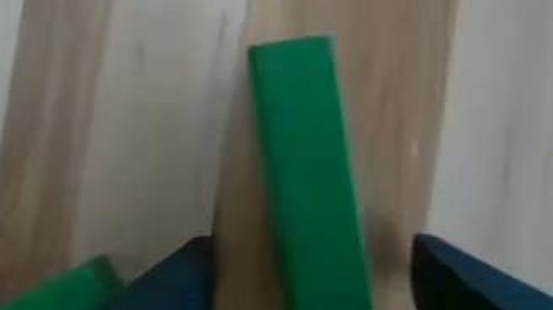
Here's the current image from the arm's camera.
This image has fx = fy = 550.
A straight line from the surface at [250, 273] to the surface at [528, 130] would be seven centimetres long.
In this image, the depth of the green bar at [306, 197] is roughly nine centimetres.
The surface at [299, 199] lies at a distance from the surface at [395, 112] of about three centimetres.
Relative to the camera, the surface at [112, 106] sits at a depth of eleven centimetres.
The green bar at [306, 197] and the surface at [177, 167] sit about three centimetres from each other.
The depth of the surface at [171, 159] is eleven centimetres.
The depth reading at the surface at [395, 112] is eleven centimetres.
